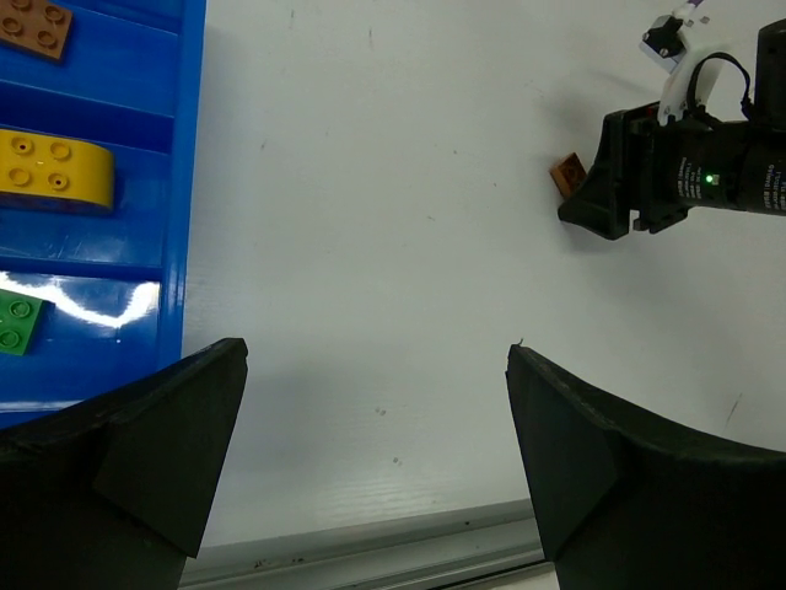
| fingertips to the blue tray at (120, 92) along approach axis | 20.2 centimetres |
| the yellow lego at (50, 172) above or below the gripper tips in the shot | above |
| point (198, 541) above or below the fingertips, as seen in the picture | below |
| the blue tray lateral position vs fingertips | 16.4 centimetres left |
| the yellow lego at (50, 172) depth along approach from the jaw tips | 11.9 centimetres |
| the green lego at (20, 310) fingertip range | 21.4 centimetres |
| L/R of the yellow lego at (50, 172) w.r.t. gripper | left |
